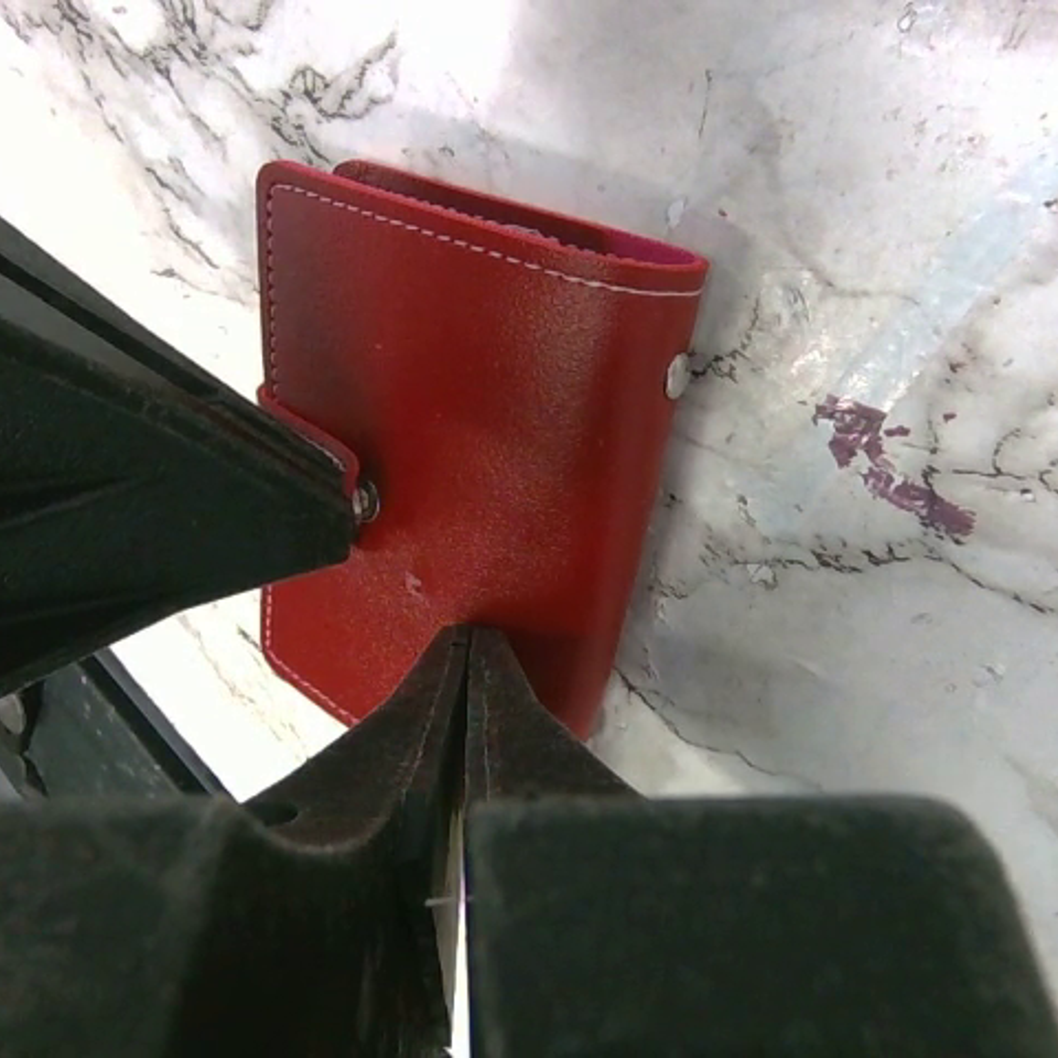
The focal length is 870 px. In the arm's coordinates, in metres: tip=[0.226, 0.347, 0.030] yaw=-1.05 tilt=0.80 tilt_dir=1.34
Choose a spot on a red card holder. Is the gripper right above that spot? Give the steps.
Red card holder: at (483, 342)
Going straight down, the gripper lands at: (538, 609)
Offset right in the picture ≈ 0.006 m (measured parallel to the ground, though from here the point appears left of the landing spot)
Offset up in the picture ≈ 0.053 m
Picture right, in the arm's axes = (cos(yaw), sin(yaw)) = (cos(-1.05), sin(-1.05)) = (0.498, -0.867)
Picture up, in the arm's axes = (-sin(yaw), cos(yaw)) = (0.867, 0.498)
Move = offset right × picture right + offset up × picture up = 0.006 × (0.498, -0.867) + 0.053 × (0.867, 0.498) = (0.049, 0.021) m
Target = tip + move = (0.226, 0.347) + (0.049, 0.021) = (0.275, 0.368) m
Length of the move = √(0.049² + 0.021²) = 0.053 m
Lined up (within 0.02 m)? 0.053 ≥ 0.02, so no
